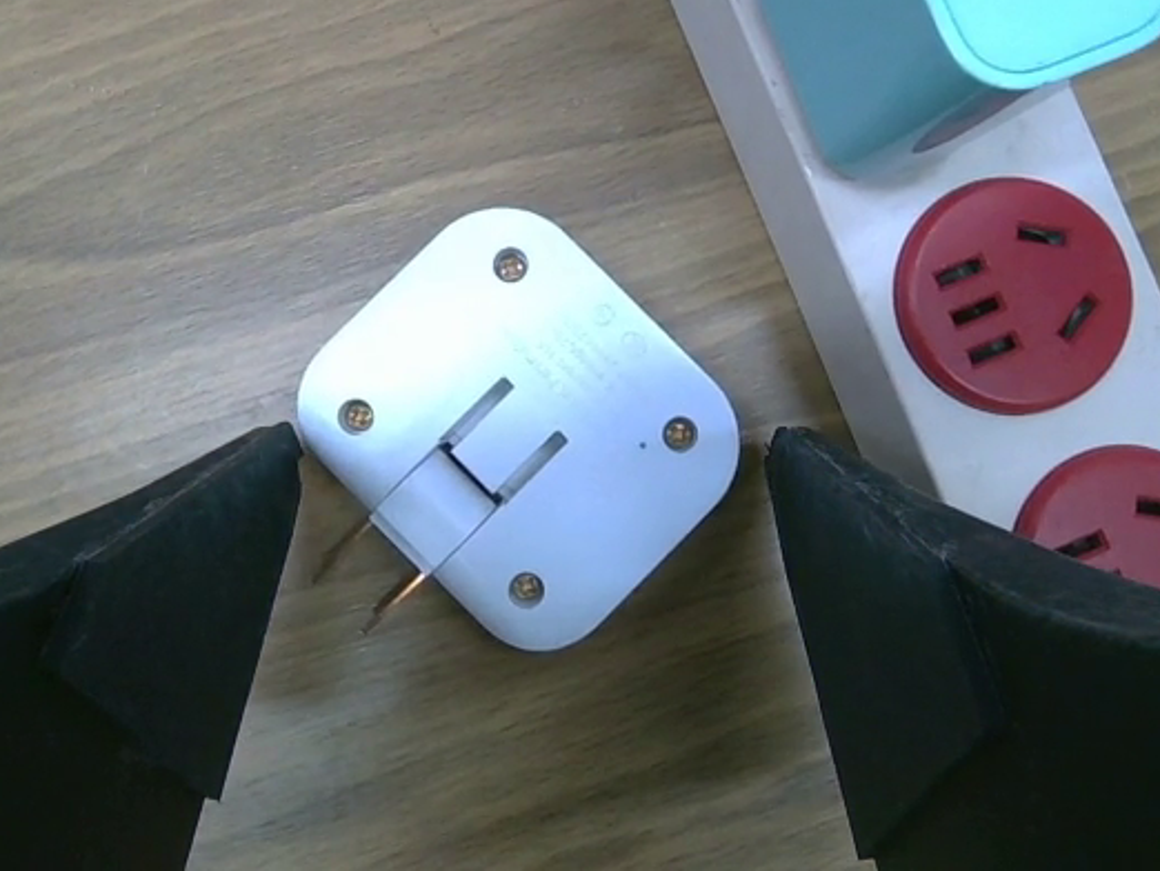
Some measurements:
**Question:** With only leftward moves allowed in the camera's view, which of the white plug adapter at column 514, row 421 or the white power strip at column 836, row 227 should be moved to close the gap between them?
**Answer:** the white power strip

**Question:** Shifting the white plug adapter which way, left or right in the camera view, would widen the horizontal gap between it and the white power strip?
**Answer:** left

